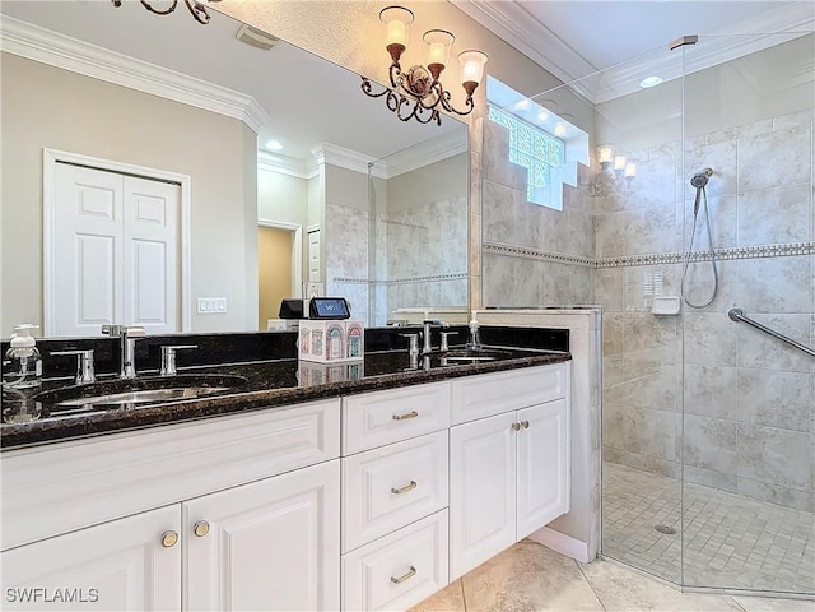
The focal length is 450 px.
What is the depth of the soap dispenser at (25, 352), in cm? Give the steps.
Edges: (22, 324), (22, 387)
Actual span ≈ 15.2 cm
Span in the image = 387 - 324 = 63 px
Depth = focal length · actual span / span in the image = 450 · 15.2 / 63 = 108.6 cm
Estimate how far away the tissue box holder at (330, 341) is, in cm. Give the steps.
Edges: (297, 341), (364, 341)
Actual span ≈ 22.5 cm
Span in the image = 364 - 297 = 67 px
Depth = focal length · actual span / span in the image = 450 · 22.5 / 67 = 151.1 cm
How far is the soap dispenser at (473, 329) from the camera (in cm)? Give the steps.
Edges: (474, 309), (474, 350)
Actual span ≈ 19.7 cm
Span in the image = 350 - 309 = 41 px
Depth = focal length · actual span / span in the image = 450 · 19.7 / 41 = 216.2 cm
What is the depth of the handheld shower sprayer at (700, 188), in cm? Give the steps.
Edges: (711, 168), (693, 214)
Actual span ≈ 28.6 cm
Span in the image = √((711 - 693)² + (214 - 168)²) = 49 px
Depth = focal length · actual span / span in the image = 450 · 28.6 / 49 = 262.7 cm
